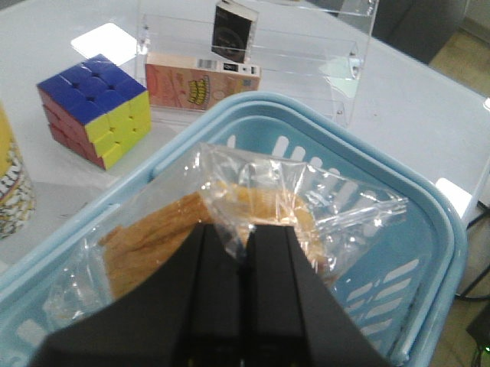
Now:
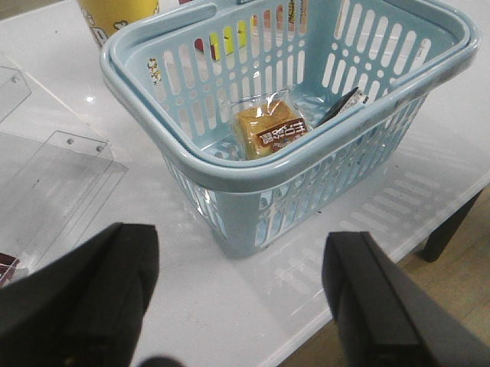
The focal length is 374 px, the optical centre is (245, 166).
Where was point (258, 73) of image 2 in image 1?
hidden
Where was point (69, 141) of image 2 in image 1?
out of view
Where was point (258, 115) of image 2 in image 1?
hidden
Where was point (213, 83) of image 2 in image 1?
hidden
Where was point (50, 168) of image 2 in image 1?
out of view
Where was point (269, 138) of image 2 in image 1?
hidden
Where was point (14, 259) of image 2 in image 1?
out of view
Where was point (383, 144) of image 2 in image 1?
hidden
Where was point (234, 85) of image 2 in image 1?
hidden
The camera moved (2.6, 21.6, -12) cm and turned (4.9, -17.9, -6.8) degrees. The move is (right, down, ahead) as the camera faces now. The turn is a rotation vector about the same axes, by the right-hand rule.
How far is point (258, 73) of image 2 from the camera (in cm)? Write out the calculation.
Match in image 1: hidden, so can't triangulate
Depth: about 48.8 cm
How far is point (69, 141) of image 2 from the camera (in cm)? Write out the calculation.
Match in image 1: out of view, so can't triangulate
Depth: about 52.6 cm
